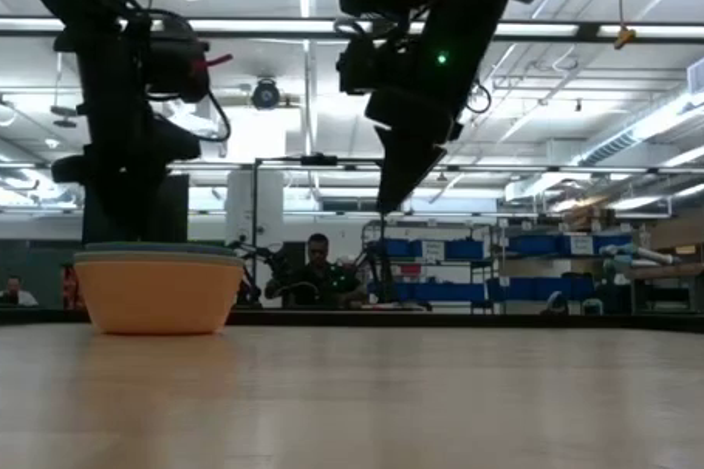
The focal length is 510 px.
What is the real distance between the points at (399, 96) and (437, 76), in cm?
7.1
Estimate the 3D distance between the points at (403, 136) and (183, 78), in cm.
28.5
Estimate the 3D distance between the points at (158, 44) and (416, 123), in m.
0.336
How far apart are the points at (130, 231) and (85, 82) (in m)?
0.159
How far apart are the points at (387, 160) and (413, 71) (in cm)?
7.4
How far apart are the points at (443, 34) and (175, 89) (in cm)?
30.8
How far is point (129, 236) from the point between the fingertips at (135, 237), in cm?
1.2
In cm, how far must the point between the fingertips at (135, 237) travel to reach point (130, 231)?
1.5
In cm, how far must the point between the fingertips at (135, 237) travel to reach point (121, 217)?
2.8
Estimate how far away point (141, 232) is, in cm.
53.9
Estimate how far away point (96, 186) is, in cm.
53.8
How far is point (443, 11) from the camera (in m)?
0.397
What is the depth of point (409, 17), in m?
0.435
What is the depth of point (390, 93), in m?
0.355
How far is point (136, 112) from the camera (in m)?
0.530
